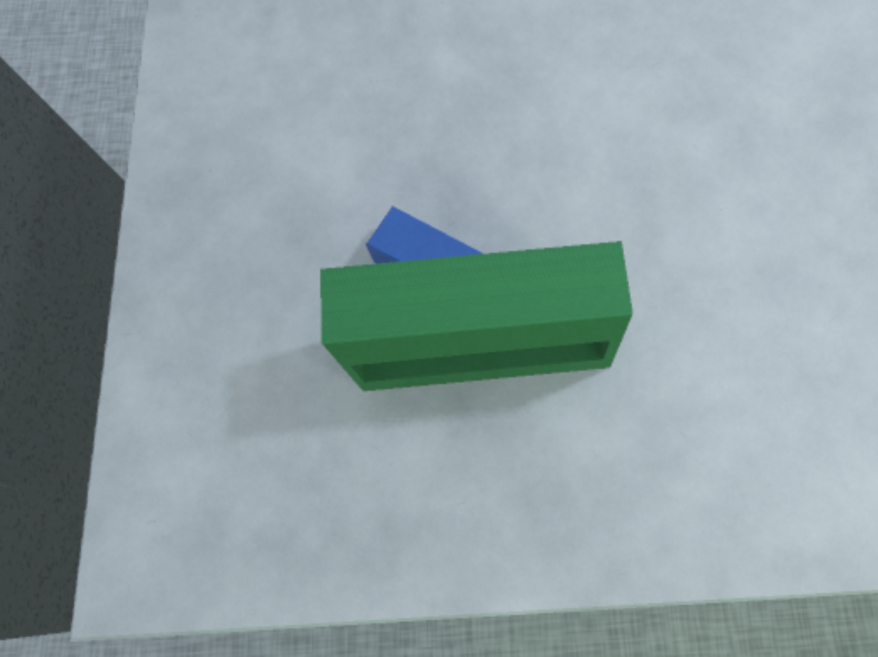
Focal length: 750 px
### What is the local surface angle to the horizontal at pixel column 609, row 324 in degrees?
Approximately 89 deg.

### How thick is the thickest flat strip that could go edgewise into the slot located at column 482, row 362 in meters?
Approximately 0.038 m.

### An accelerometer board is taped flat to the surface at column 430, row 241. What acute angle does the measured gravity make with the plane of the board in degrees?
Approximately 90 deg.

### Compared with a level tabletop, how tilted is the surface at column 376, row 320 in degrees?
Approximately 0 deg.

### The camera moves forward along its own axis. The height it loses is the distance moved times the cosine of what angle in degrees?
Approximately 19 deg.

